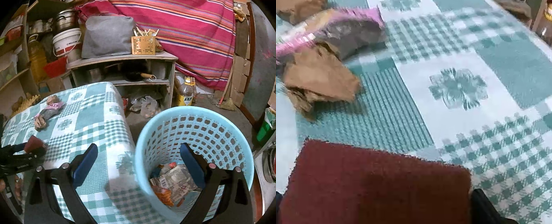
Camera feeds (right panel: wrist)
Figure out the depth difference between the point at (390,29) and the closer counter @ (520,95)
44 millimeters
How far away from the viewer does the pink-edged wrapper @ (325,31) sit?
162 millimeters
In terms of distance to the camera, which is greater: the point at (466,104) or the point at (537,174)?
the point at (466,104)
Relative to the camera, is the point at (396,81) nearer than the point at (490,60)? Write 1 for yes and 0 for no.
1
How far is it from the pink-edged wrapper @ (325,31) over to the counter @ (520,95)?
156 millimeters
